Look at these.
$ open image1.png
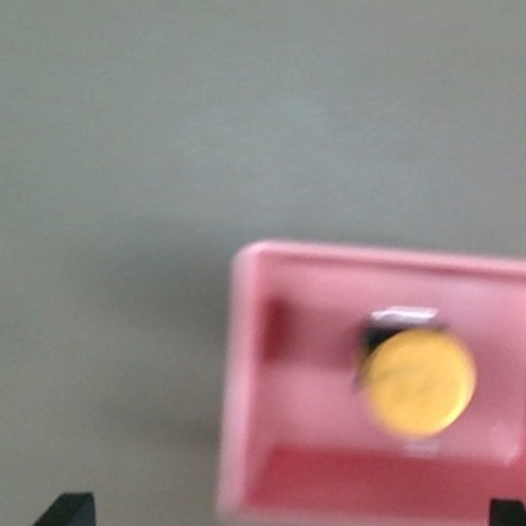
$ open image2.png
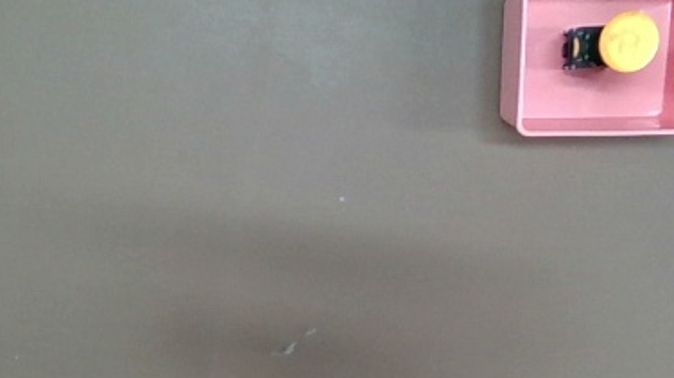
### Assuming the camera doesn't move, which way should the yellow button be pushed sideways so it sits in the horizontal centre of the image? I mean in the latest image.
left

